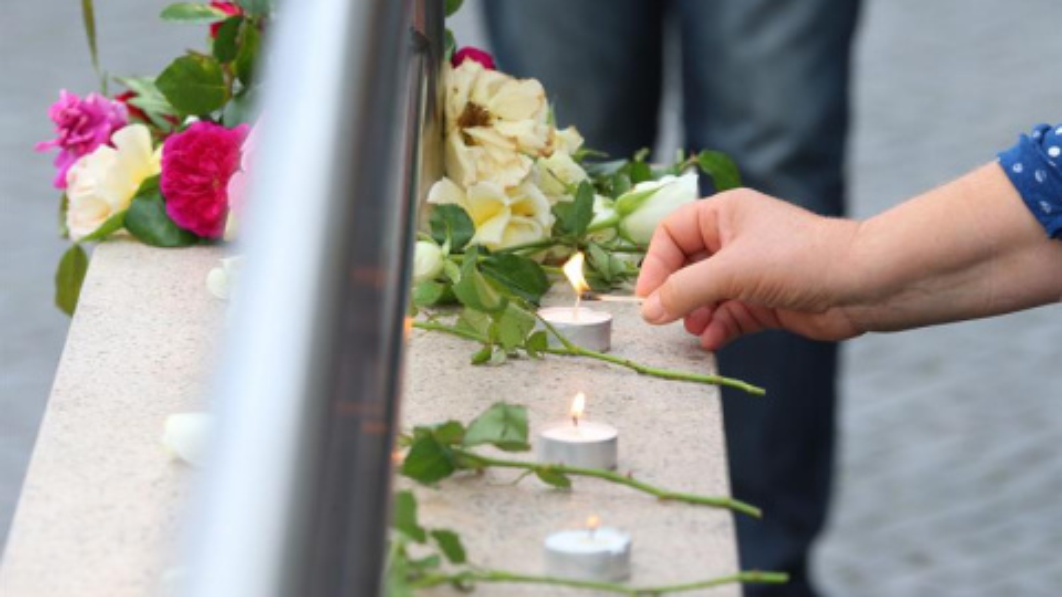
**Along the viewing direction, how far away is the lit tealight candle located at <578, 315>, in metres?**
About 1.659 metres.

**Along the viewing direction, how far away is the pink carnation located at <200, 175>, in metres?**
About 1.845 metres.

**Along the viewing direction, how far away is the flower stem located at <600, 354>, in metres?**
About 1.619 metres.

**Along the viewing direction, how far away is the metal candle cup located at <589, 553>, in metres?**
About 1.317 metres.

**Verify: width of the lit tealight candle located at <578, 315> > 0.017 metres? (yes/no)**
Yes.

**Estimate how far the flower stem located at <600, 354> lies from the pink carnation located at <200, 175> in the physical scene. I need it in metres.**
About 0.341 metres.

